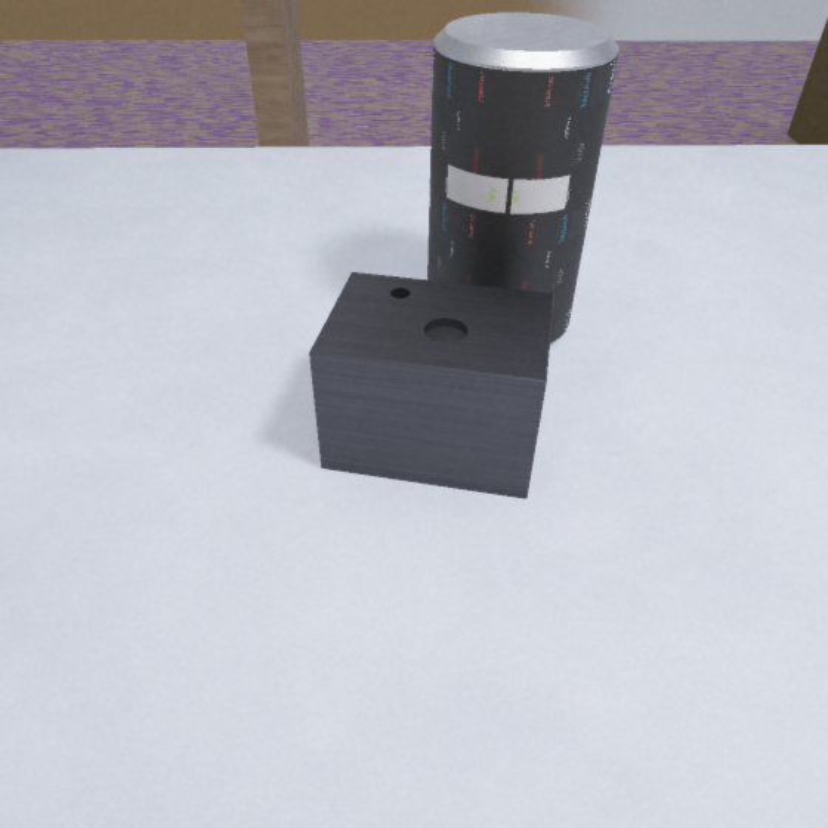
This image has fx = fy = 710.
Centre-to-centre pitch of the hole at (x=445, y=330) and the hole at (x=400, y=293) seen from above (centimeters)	2.8 centimeters
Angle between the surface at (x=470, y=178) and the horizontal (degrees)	90°
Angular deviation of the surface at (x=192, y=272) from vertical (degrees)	90°
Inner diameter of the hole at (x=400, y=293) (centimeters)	0.7 centimeters
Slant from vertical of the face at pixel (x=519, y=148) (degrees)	0°
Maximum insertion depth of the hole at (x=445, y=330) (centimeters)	0.3 centimeters
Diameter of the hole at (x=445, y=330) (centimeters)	1.4 centimeters
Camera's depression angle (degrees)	41°
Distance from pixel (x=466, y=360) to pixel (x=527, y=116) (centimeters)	8.9 centimeters
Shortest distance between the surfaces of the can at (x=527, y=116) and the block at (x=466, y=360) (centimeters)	2.6 centimeters
